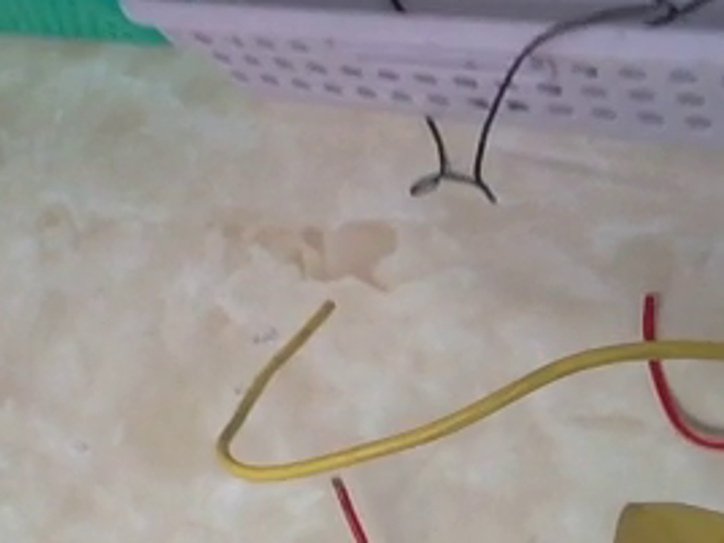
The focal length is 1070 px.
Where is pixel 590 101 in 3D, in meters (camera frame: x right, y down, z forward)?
(0.073, -0.056, 0.350)

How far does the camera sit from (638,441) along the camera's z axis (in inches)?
13.33

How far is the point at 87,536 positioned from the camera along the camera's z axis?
1.299ft

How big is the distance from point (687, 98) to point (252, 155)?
0.18m

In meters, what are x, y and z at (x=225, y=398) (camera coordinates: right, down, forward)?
(-0.051, 0.046, 0.397)

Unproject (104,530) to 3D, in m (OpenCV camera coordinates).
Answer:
(-0.095, 0.095, 0.394)

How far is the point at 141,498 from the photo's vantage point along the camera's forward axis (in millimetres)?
393

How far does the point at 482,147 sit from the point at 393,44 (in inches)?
2.87

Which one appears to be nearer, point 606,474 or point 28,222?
point 606,474

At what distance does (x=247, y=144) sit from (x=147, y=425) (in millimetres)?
122

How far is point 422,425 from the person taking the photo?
1.201 ft

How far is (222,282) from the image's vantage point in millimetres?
418

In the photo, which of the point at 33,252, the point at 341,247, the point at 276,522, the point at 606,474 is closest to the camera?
the point at 606,474

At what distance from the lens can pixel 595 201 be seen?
37.4cm

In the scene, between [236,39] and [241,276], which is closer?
[236,39]

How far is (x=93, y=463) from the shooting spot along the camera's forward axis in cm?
40.8

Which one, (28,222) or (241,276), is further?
(28,222)

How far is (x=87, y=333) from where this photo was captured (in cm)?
43.2

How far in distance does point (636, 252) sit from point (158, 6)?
18.6cm

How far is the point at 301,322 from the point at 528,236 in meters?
0.09

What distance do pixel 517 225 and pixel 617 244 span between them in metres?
0.04

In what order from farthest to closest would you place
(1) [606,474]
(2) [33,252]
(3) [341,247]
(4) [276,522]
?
(2) [33,252] → (3) [341,247] → (4) [276,522] → (1) [606,474]

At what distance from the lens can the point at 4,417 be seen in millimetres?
431
